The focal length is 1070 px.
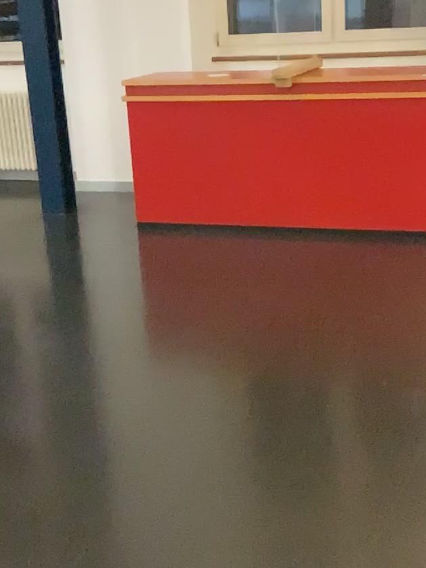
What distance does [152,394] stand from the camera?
12.8 ft

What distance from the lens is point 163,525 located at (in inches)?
116

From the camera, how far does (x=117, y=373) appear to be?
13.5 feet

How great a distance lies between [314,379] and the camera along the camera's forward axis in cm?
398

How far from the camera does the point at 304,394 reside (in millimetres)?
3844

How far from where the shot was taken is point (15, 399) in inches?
155
